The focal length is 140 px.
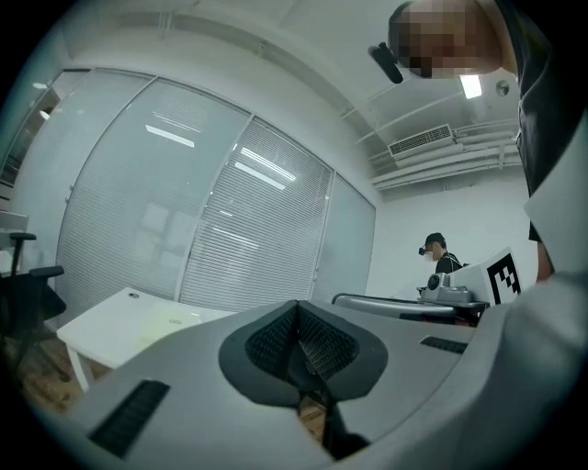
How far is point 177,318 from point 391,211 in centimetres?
272.2

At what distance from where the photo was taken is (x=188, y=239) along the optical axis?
0.755 meters

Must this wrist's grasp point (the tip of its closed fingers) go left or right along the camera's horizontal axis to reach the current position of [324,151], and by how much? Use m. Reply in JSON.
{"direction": "right", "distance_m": 0.326}

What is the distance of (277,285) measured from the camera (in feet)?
3.566

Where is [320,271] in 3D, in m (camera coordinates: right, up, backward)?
(0.241, -0.367, -1.319)

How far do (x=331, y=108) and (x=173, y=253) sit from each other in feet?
8.244

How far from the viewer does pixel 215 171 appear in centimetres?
85.2

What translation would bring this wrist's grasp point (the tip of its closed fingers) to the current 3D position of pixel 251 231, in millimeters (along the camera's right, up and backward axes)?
(-335, 69, -885)

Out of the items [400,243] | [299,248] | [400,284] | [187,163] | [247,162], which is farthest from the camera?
[400,243]

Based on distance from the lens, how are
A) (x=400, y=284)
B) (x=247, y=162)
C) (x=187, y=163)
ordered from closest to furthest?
1. (x=187, y=163)
2. (x=247, y=162)
3. (x=400, y=284)

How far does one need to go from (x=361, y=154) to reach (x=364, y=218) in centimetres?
104.9

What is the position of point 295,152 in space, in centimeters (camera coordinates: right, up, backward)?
(-0.2, 79.7, -124.4)

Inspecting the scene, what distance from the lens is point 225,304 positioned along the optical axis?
0.858 meters

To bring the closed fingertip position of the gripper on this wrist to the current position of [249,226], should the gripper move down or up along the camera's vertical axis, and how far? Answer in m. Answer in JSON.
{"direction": "up", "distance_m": 0.110}

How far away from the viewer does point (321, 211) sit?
1381 mm

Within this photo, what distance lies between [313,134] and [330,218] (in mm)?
982

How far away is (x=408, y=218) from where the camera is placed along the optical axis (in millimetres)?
1753

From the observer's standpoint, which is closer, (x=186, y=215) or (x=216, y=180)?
(x=186, y=215)

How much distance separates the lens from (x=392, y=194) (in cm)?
204.4

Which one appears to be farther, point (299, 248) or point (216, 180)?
point (299, 248)

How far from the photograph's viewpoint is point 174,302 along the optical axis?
639 millimetres

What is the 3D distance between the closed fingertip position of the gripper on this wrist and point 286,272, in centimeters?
106.2

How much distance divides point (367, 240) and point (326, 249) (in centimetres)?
83.7

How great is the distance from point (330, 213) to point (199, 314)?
55.25 inches

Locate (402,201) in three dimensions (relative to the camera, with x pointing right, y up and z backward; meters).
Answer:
(1.737, 0.527, -1.890)

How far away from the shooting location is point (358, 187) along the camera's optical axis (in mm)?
1770

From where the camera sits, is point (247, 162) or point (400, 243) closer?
point (247, 162)
